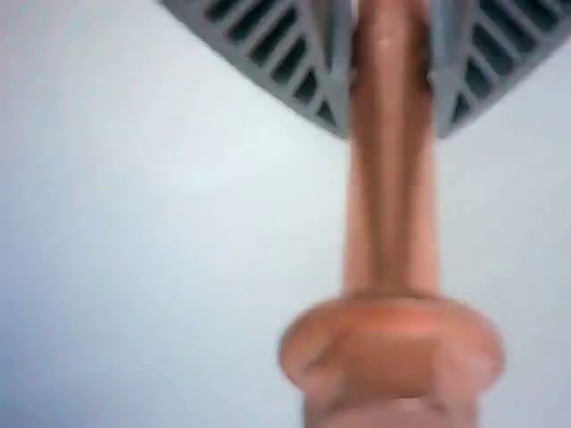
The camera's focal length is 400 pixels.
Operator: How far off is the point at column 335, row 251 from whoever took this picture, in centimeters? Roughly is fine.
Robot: The estimated depth of the point at column 335, row 251 from the camera is 16 cm.
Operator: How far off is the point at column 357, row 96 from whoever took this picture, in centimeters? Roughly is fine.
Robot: The estimated depth of the point at column 357, row 96 from the camera is 8 cm.
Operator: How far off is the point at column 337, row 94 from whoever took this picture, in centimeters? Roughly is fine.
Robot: The estimated depth of the point at column 337, row 94 from the camera is 8 cm.
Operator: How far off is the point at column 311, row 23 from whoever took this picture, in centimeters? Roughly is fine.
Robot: The estimated depth of the point at column 311, row 23 from the camera is 6 cm.
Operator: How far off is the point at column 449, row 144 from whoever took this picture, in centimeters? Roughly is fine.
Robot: The estimated depth of the point at column 449, row 144 from the camera is 14 cm.
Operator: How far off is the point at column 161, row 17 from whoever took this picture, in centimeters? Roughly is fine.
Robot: The estimated depth of the point at column 161, row 17 from the camera is 11 cm.
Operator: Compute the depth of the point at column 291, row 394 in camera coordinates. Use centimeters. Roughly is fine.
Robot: From the look of it, the point at column 291, row 394 is 20 cm from the camera.
